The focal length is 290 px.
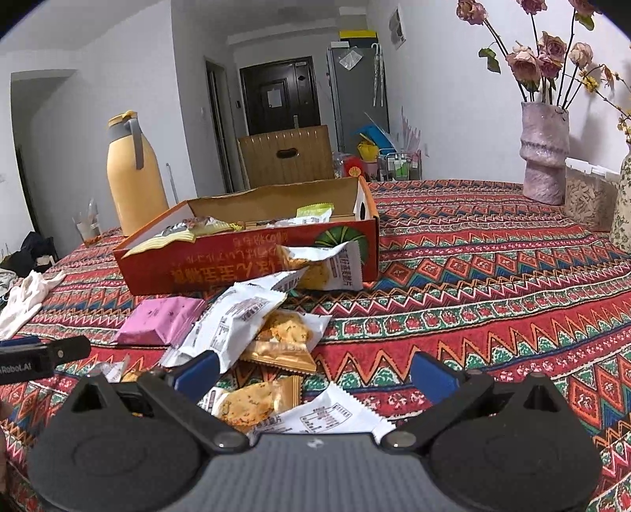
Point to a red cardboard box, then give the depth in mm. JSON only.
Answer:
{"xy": [252, 261], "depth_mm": 301}

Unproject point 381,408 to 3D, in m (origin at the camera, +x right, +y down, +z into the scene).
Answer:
(0.041, 0.079, 0.172)

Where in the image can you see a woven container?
(587,196)

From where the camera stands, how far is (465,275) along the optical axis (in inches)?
11.55

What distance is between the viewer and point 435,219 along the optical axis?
0.45m

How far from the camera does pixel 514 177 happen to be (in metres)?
0.81

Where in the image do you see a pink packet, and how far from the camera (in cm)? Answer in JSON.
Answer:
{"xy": [161, 319], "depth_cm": 25.3}

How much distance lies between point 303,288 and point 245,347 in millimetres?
116

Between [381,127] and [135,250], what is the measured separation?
300.9 cm

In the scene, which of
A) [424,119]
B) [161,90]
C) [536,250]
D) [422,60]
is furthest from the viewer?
[161,90]

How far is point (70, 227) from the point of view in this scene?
9.141 ft

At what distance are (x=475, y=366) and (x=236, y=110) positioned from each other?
4.72 m

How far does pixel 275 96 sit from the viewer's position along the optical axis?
397.1 cm

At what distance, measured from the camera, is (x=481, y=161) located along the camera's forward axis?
40.70 inches

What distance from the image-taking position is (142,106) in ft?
7.00

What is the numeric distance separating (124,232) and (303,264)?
60.7 cm

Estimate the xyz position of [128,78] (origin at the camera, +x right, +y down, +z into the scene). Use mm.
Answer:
(-1903, -2082, 1949)

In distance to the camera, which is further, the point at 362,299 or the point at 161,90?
the point at 161,90

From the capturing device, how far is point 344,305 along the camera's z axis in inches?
10.91

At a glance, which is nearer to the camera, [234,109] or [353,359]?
[353,359]
